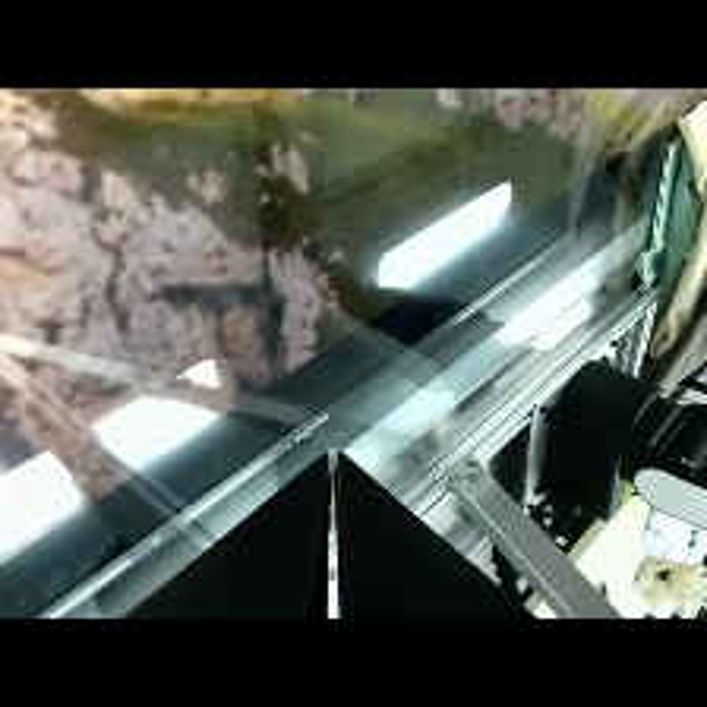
Ranking point (83,415) and point (654,487) by depth, the farther comes out as point (654,487).
The distance of point (105,560) from point (654,487) is about 19.1 inches.
Point (326,231) lies at roughly 16.5 inches from the camera.
The camera is separated from point (178,506) by 16.5 inches.
